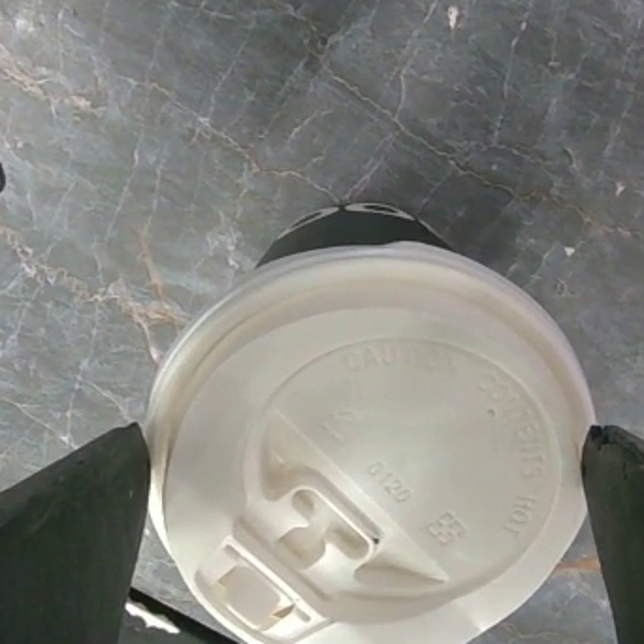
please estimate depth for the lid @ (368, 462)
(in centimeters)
approx. 14.9 cm

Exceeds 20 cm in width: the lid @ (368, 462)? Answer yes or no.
no

